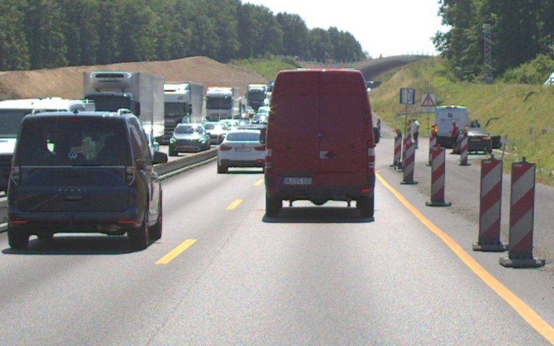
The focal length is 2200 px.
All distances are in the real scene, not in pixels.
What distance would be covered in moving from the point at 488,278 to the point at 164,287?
12.1ft

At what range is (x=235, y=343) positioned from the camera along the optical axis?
16195 mm

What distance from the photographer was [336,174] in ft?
124

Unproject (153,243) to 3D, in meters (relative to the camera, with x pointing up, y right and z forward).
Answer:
(-0.89, -1.56, 27.94)

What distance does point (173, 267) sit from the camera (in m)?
25.2

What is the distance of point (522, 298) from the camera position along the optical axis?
2044 cm

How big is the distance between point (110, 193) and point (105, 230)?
0.56 meters

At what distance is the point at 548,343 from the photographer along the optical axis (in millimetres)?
16320

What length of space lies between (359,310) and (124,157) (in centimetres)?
902

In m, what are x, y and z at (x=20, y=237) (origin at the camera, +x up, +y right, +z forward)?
(-0.82, -3.26, 28.02)

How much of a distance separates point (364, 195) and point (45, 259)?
474 inches

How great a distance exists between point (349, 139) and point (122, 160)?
34.6 feet

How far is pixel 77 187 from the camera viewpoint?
2747 centimetres

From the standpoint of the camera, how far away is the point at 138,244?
29785 mm

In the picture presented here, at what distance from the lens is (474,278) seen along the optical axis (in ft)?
76.7

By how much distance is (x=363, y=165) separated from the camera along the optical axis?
3778 centimetres

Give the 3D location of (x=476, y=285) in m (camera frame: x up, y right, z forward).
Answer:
(-1.14, 2.03, 22.34)
